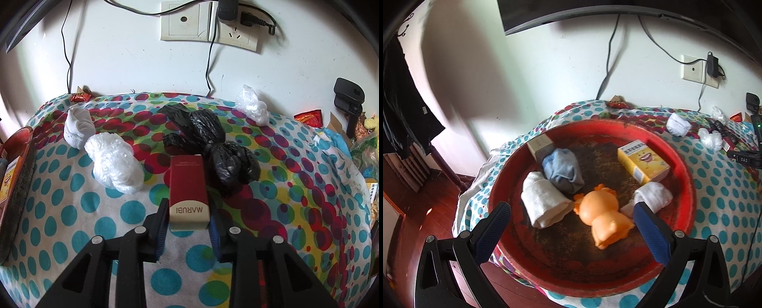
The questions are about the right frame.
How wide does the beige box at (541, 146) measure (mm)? 45 mm
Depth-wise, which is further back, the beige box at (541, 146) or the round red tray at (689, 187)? the beige box
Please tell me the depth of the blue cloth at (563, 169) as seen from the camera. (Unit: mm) 205 mm
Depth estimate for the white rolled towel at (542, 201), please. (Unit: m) 0.176 m
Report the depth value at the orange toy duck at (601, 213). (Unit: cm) 16.0 cm
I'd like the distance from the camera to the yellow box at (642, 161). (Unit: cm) 21.8 cm
